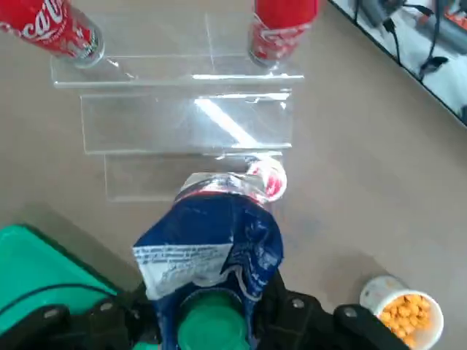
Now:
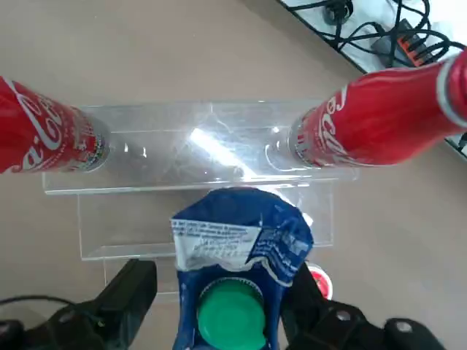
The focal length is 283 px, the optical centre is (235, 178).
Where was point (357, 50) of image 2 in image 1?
out of view
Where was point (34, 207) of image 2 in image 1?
[47, 121]
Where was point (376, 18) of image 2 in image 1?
out of view
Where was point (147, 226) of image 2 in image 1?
[141, 139]
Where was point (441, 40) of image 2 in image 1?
out of view
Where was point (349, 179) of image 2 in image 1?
[318, 102]
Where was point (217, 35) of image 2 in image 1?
out of view
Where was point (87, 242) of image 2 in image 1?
[92, 151]
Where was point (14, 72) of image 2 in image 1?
out of view
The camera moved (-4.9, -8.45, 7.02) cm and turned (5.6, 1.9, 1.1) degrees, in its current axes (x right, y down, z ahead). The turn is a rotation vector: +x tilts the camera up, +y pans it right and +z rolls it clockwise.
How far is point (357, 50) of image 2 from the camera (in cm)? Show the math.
Same point in image 1: out of view, so can't triangulate
Estimated depth ≈ 41.2 cm
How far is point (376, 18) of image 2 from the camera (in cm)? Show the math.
Same point in image 1: out of view, so can't triangulate
Estimated depth ≈ 41.1 cm
